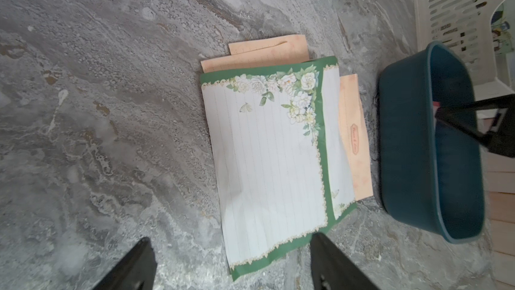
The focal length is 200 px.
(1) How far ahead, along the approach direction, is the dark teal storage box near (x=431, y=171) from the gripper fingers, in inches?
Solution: 4.9 in
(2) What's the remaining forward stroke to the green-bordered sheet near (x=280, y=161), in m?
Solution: 0.095 m
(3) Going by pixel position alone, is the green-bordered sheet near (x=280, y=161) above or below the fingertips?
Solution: above
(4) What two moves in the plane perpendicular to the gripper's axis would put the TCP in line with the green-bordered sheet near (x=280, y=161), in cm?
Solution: right by 4.5 cm, down by 2.6 cm
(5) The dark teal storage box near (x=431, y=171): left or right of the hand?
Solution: right
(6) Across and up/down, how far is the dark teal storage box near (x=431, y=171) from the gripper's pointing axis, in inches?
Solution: right by 9.1 in, down by 2.4 in
